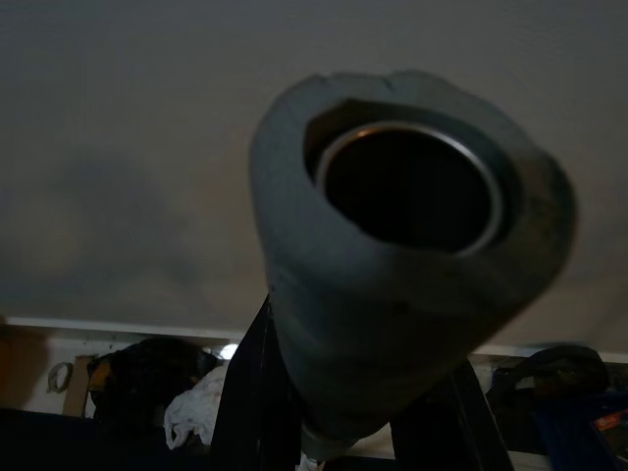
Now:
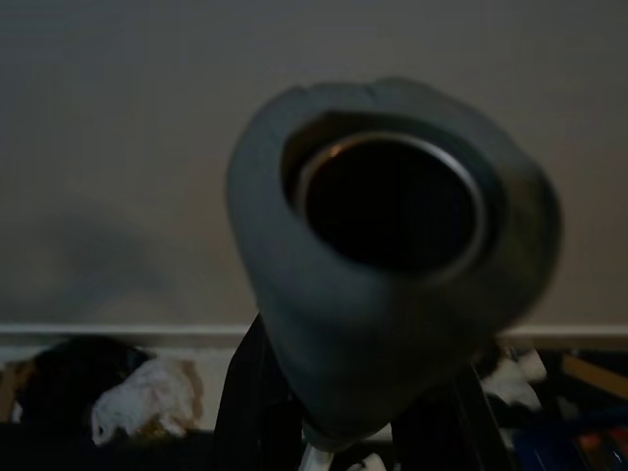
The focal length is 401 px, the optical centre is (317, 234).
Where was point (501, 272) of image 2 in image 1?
on the gripper
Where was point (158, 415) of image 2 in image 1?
hidden
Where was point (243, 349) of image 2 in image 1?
on the gripper
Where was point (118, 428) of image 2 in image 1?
[191, 434]
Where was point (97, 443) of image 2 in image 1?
[171, 447]
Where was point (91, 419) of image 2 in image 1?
[164, 424]
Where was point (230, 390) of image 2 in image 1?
on the gripper
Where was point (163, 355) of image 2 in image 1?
hidden
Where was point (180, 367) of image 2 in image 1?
hidden
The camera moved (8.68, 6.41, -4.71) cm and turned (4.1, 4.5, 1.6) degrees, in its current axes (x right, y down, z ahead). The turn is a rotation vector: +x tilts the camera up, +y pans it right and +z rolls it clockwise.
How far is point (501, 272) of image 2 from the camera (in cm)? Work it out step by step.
In image 1: it moves with the camera, so can't triangulate
Depth by eye ≈ 9.2 cm
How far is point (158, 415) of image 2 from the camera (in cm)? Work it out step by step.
In image 1: hidden, so can't triangulate
Depth by eye ≈ 70.6 cm
